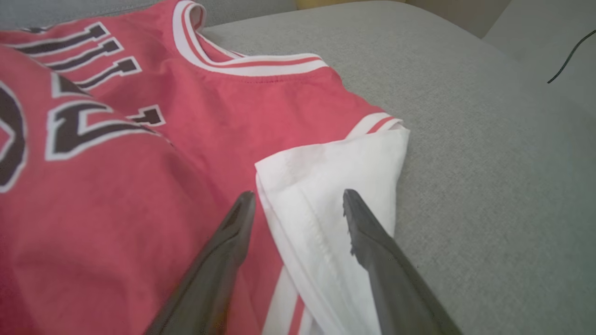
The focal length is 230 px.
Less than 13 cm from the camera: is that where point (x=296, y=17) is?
no

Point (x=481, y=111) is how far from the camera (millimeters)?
approx. 234 mm

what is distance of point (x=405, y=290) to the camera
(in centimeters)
approx. 6.1 cm

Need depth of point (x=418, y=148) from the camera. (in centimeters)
approx. 18.1 cm

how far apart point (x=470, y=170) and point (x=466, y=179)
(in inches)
approx. 0.5 in

